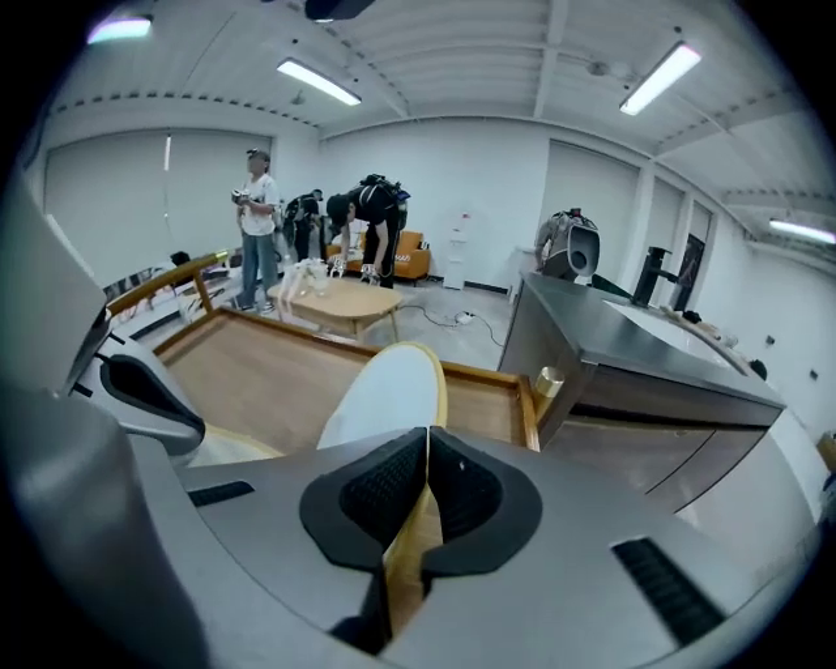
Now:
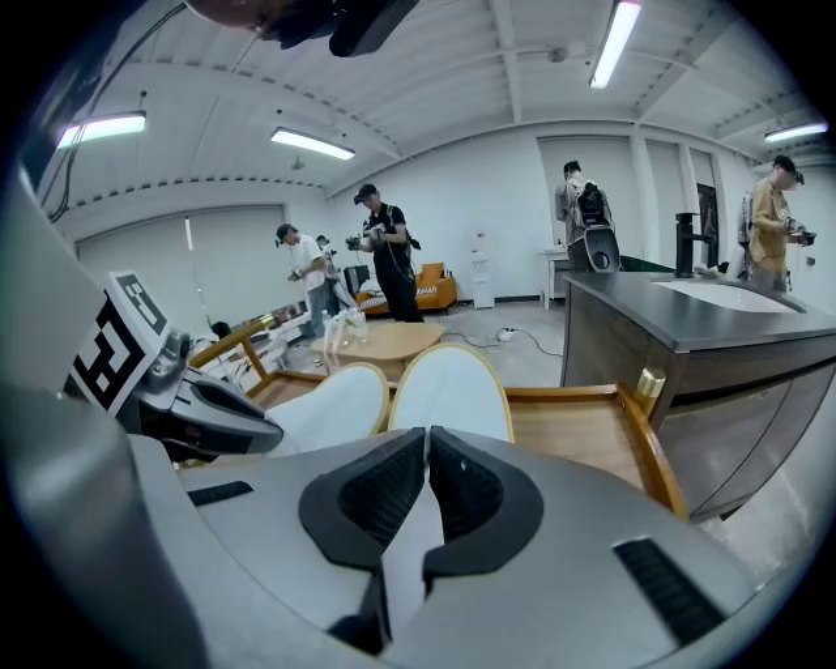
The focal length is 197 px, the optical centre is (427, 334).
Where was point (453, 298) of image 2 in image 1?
[425, 271]
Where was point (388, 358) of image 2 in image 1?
[341, 316]
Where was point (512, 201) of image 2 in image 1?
[507, 192]
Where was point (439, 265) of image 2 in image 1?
[418, 236]
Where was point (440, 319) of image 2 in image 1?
[406, 289]
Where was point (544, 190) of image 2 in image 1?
[541, 191]
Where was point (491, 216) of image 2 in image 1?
[482, 200]
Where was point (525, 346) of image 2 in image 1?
[479, 333]
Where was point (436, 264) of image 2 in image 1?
[416, 234]
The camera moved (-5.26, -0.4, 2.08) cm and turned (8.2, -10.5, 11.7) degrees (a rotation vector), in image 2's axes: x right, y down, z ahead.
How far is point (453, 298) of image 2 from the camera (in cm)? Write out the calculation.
Match in image 1: (425, 271)
Lens distortion: small
Without the rotation = (425, 271) rotated by (-8.2, 10.5, -11.7) degrees = (451, 298)
Parallax in x = 451 - 453 = -2 px, too small to triangulate
Depth ≈ 318.5 cm
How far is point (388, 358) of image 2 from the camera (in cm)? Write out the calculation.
Match in image 1: (341, 316)
Lens distortion: small
Without the rotation = (341, 316) rotated by (-8.2, 10.5, -11.7) degrees = (382, 358)
Parallax in x = 382 - 388 = -6 px, too small to triangulate
Depth ≈ 92.6 cm
